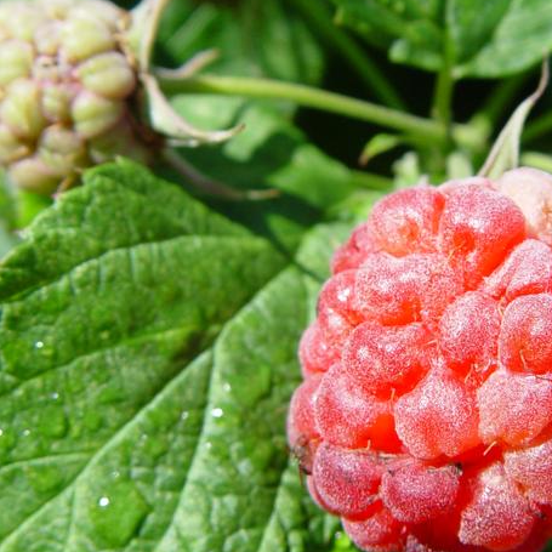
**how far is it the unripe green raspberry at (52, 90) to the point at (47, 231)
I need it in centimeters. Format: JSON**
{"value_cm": 1}

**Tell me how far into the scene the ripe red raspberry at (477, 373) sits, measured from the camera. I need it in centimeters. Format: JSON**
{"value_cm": 10}

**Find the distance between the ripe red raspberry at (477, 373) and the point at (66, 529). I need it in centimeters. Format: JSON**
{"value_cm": 3}

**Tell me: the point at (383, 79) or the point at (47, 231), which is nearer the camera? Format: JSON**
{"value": "point at (47, 231)"}

